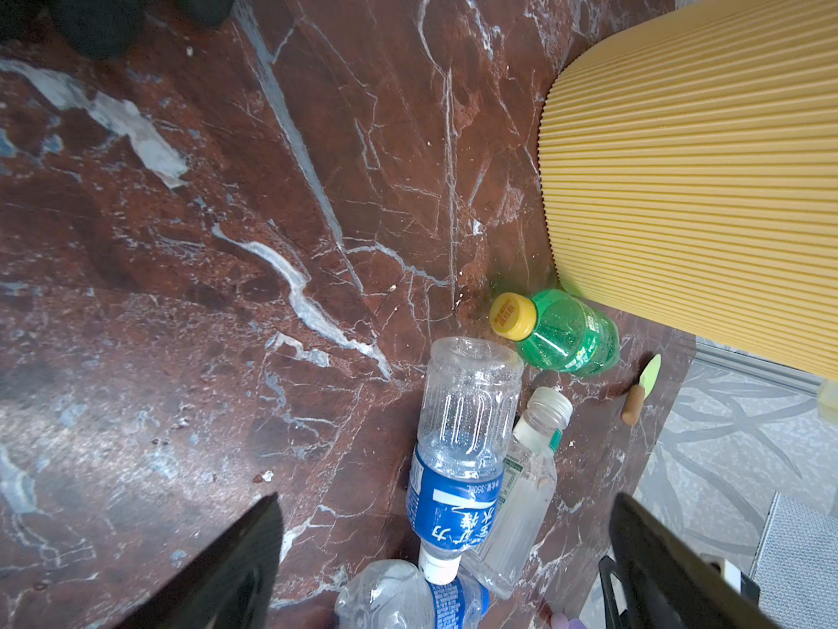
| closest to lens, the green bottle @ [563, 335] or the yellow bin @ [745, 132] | the yellow bin |
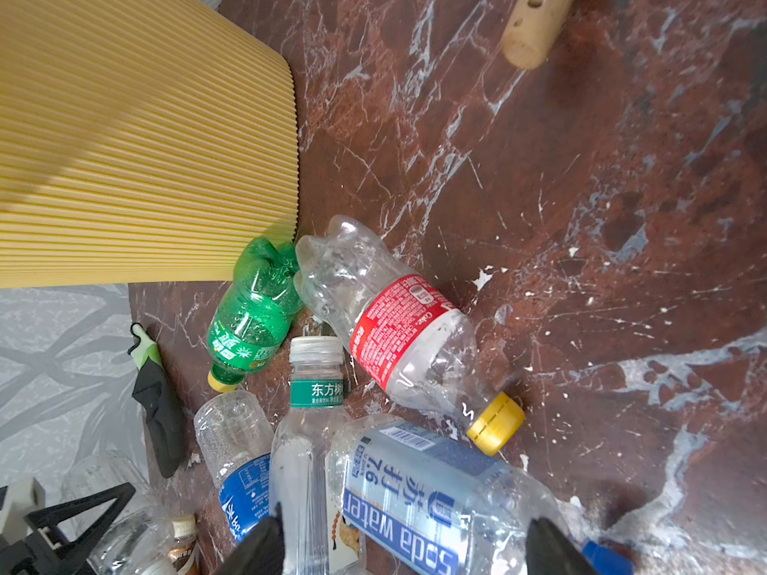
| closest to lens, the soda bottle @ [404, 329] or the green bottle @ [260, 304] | the soda bottle |
